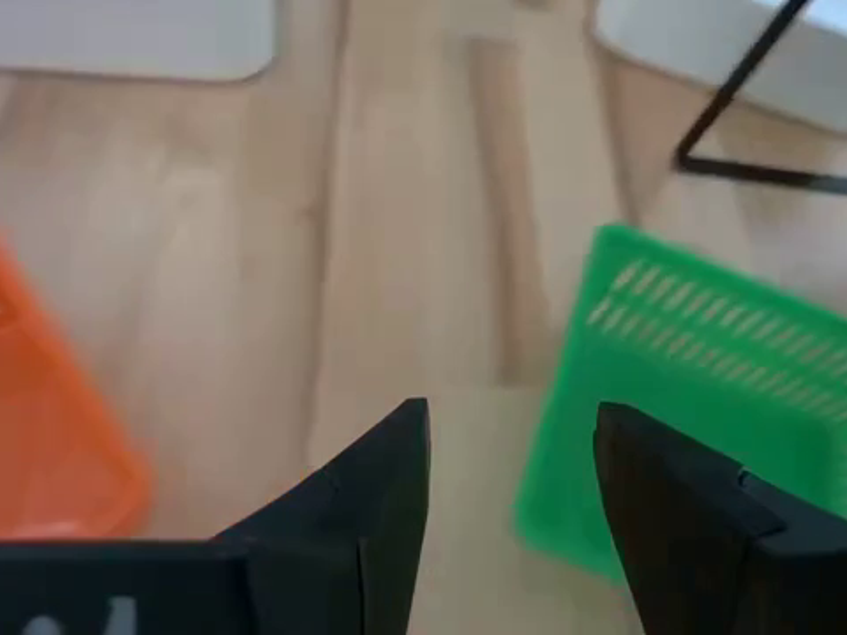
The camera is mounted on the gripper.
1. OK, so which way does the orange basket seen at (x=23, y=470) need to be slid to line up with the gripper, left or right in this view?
Right.
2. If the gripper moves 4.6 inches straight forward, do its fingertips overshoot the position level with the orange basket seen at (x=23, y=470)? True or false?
True.
